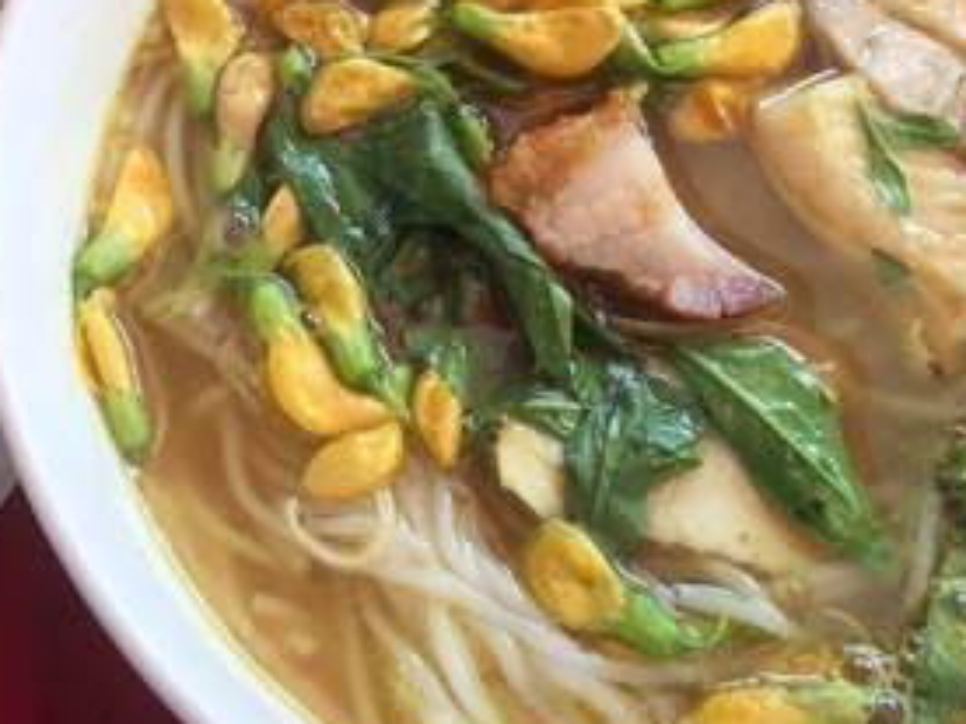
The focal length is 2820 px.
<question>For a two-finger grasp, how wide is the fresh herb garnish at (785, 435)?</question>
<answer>0.015 metres</answer>
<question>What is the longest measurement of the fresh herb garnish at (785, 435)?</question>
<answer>0.037 metres</answer>
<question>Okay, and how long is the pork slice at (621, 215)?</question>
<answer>0.039 metres</answer>
